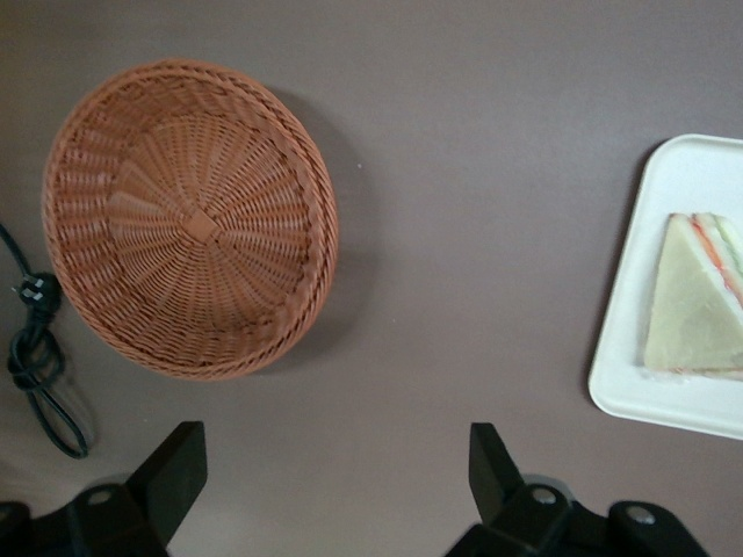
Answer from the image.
I want to know the distance between the gripper fingertips and the round reddish-brown basket at [192, 222].
=> 0.357m
gripper pushed 0.5m where it points... still short of the sandwich at [691, 306]? Return a boolean.
=> False
If the gripper moves 0.62m in the direction it points, is it still short of the cream tray at [668, 396], or not? Return a boolean.
=> False
From the jaws, how far left or right is the sandwich at [691, 306]?
=> Right 0.277m
left or right of the gripper, the cream tray at [668, 396]?
=> Right
